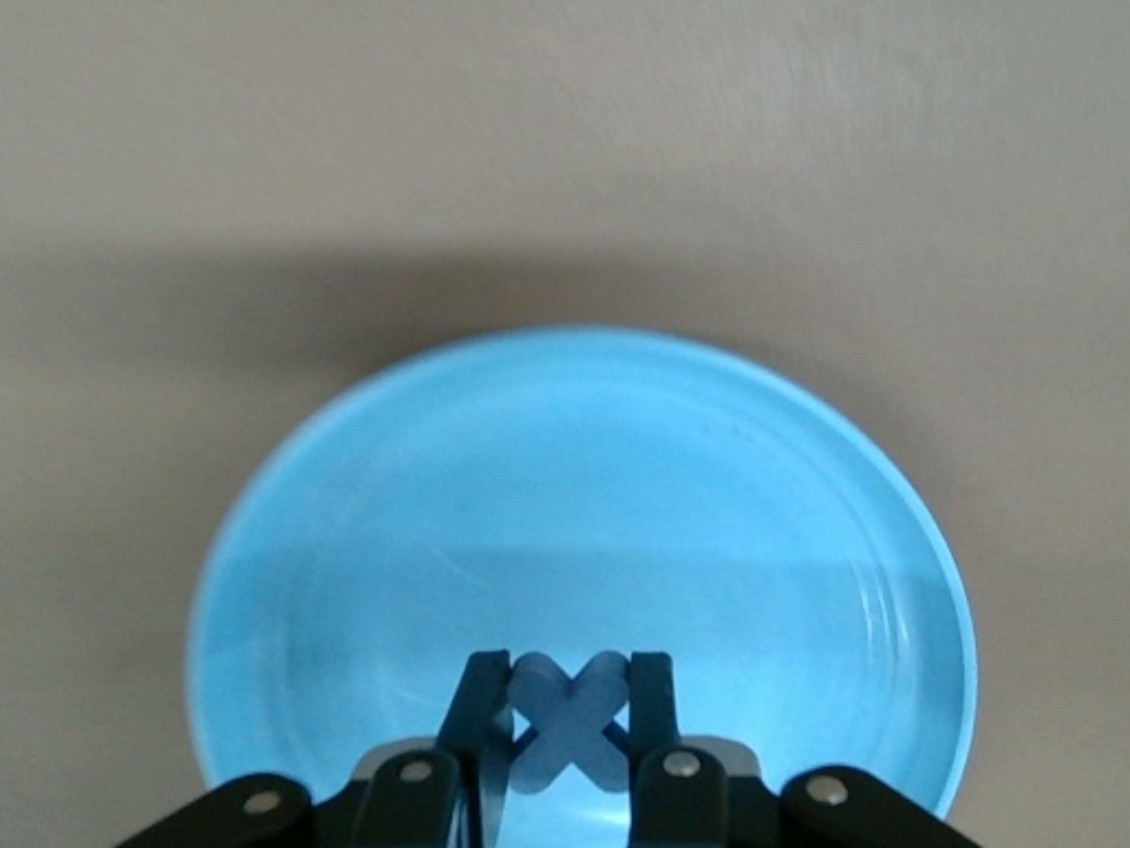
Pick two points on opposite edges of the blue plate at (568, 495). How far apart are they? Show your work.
Real size ≈ 17.8 cm
Edges: (211, 556), (958, 578)
Apparent size = √((958 − 211)² + (578 − 556)²) = 747 px
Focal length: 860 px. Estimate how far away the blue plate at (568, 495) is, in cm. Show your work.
Depth = focal length × real size / apparent size = 860 × 17.8 / 747 = 20.5 cm
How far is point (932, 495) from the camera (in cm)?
22.6
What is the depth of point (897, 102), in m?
0.202
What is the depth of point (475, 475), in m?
0.217
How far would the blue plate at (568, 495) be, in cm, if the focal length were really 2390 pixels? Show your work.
Depth = focal length × real size / apparent size = 2390 × 17.8 / 747 = 57.0 cm
